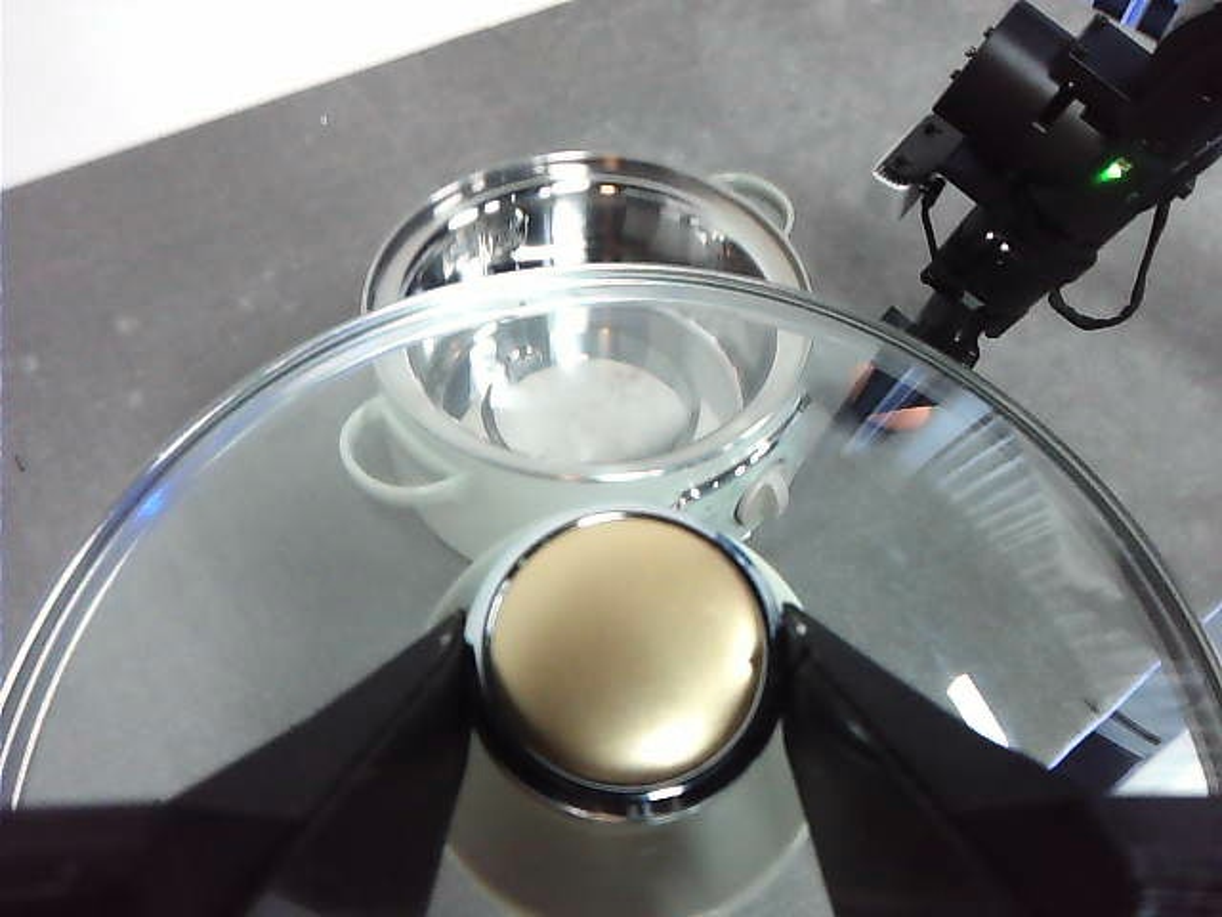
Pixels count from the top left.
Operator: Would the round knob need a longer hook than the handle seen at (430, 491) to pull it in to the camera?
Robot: No
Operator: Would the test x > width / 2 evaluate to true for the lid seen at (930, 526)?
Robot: Yes
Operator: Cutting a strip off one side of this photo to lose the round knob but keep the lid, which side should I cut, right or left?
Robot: Left
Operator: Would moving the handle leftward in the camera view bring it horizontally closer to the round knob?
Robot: No
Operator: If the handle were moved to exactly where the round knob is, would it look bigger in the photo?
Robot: Yes
